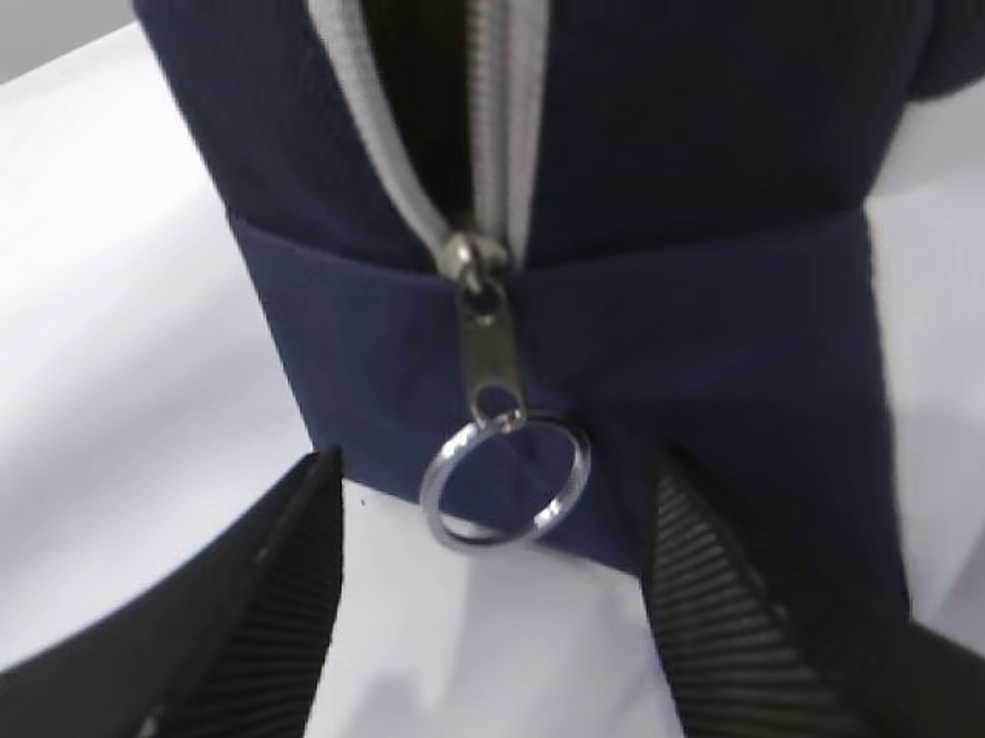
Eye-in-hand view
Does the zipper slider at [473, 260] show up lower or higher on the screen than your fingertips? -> higher
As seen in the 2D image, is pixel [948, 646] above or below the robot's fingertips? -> below
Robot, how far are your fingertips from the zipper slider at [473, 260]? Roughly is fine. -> 4 cm
